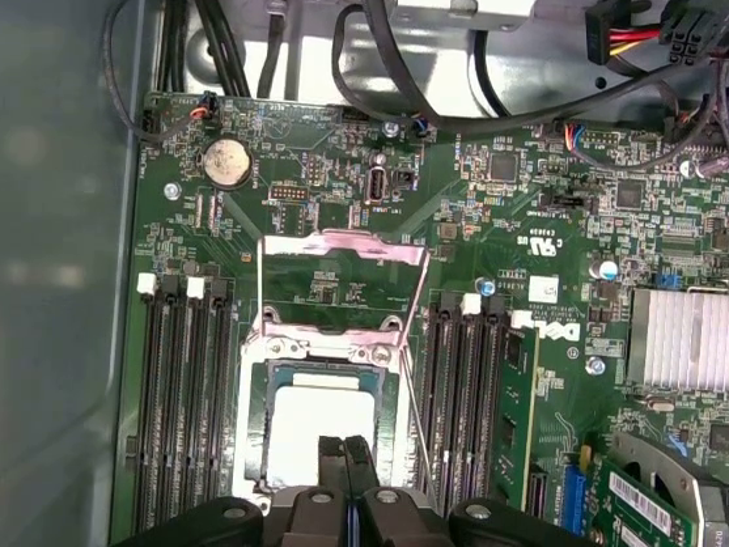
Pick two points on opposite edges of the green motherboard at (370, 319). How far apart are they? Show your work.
Real span ≈ 22.5 cm
Opposite edges: (127, 319), (631, 319)
Apparent span = 631 − 127 = 504 px
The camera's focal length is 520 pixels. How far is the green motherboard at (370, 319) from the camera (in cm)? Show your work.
Depth = focal length × real span / apparent span = 520 × 22.5 / 504 = 23.2 cm
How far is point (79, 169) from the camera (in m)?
0.180
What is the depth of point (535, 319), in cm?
23.2
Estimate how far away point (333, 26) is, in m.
0.244
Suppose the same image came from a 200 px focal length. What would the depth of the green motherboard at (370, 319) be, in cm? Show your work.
Depth = focal length × real span / apparent span = 200 × 22.5 / 504 = 8.9 cm
